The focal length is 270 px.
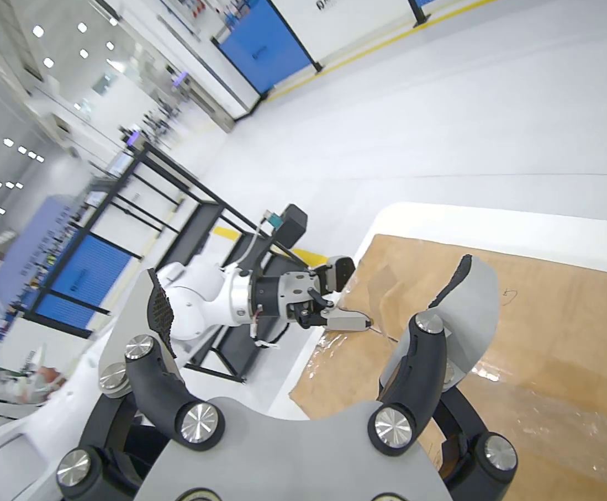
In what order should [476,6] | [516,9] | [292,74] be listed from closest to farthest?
[516,9] < [476,6] < [292,74]

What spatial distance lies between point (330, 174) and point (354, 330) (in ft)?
6.094

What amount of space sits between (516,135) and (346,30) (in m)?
2.565

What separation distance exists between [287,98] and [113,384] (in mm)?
4081

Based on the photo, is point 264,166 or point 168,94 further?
point 168,94

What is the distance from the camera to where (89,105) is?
3914mm

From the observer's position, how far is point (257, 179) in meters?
2.847

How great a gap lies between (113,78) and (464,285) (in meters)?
5.663

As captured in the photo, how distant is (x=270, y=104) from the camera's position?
390.5 centimetres

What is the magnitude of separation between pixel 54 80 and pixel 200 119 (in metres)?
2.074

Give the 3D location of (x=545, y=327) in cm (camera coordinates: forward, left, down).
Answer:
(19.5, -19.0, 6.1)

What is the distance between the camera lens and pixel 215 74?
3.666 m

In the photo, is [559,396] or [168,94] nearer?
[559,396]

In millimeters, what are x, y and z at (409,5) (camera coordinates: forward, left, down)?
(2237, -972, -2274)

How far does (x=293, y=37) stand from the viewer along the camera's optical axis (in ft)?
10.300

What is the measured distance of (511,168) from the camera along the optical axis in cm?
111.6

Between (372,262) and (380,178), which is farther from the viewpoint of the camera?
(380,178)

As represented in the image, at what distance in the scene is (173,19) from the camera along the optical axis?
316.4cm

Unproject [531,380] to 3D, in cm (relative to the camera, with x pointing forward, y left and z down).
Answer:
(18.7, -17.1, 9.9)

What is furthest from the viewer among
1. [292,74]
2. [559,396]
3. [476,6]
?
[292,74]

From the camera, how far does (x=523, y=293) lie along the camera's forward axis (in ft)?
0.709

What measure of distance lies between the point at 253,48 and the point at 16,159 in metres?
4.106

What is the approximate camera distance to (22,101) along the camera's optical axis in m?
3.604
